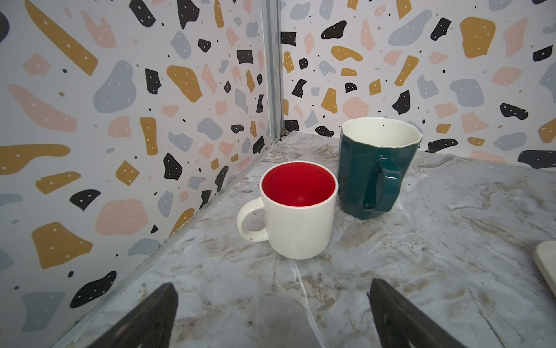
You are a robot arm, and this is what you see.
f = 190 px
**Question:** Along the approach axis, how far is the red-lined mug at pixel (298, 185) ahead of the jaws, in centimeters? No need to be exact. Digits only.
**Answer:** 16

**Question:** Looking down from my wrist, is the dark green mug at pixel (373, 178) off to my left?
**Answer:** nope

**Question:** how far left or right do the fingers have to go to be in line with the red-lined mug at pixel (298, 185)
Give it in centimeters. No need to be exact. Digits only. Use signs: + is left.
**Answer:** -3

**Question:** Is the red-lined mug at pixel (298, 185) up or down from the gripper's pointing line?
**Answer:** down

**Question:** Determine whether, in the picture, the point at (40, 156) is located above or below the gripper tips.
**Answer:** above

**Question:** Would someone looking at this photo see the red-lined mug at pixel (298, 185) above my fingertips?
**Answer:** yep

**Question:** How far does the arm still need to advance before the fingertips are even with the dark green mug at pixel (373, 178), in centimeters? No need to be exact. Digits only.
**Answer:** 13

